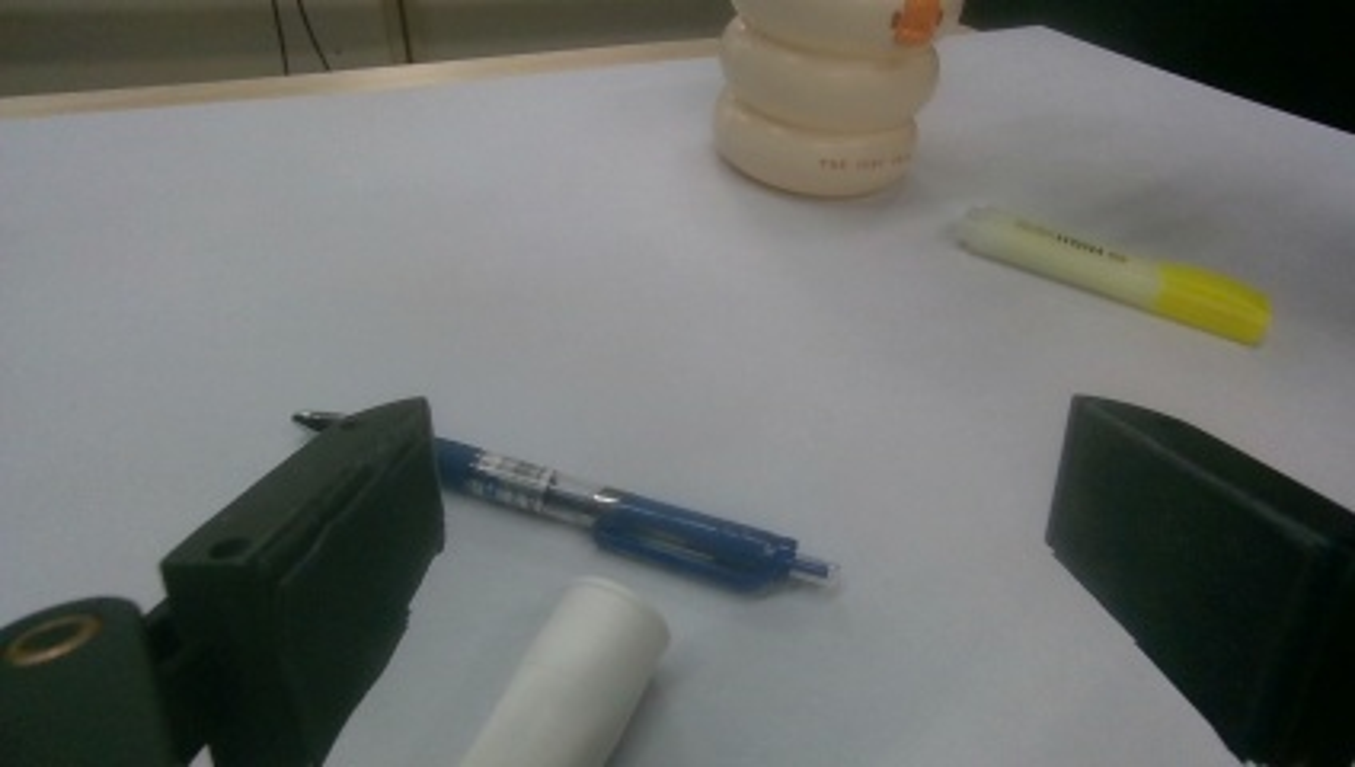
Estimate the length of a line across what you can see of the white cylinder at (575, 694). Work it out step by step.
Physical span ≈ 2.3 cm
Opposite edges: (522, 663), (627, 725)
Span in pixels = sqrt((627 - 522)^2 + (725 - 663)^2) = 122 px
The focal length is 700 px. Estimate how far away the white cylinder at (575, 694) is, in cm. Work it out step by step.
Depth = focal length * physical span / span in pixels = 700 * 2.3 / 122 = 13.2 cm
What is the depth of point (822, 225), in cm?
31.4
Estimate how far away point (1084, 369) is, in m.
0.252
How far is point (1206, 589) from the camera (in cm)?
6.8
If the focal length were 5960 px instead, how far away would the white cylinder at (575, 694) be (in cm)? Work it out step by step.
Depth = focal length * physical span / span in pixels = 5960 * 2.3 / 122 = 112.4 cm
